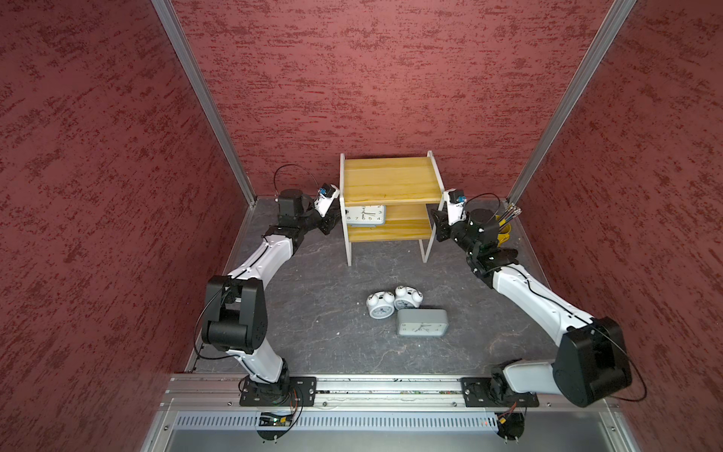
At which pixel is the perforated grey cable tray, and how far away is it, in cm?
(484, 420), 72.0 cm
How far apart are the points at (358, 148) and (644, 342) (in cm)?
101.2
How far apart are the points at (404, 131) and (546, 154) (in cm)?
55.2
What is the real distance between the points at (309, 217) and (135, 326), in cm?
48.5
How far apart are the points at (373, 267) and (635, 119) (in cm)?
85.3
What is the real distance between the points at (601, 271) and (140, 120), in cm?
129.9
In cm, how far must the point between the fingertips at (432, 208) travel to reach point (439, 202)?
5.3
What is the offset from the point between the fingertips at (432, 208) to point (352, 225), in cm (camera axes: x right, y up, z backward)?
-24.9, -5.0, -10.1
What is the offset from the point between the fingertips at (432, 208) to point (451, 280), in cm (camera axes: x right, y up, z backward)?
10.3, -24.8, -16.0
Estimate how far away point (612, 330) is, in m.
0.431
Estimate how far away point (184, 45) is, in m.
0.777
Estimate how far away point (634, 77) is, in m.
0.699
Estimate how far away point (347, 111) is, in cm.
94.5
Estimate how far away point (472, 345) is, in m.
0.842
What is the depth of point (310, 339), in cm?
84.4
